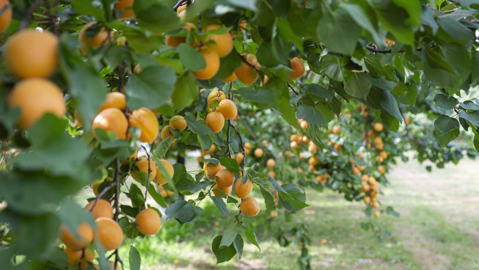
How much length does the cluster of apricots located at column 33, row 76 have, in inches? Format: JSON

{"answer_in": 2.9}

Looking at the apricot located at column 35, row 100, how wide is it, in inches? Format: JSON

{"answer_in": 1.7}

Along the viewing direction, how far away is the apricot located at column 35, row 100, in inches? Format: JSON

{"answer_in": 16.3}

